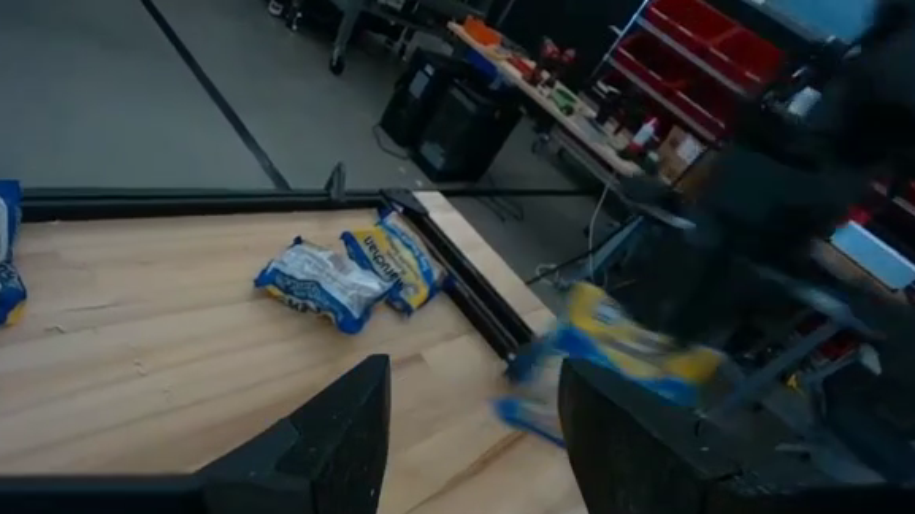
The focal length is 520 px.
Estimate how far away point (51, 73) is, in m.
1.99
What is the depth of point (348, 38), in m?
3.47
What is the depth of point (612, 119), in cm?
322.7
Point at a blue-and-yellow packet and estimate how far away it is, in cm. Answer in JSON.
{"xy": [386, 248], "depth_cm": 64.1}
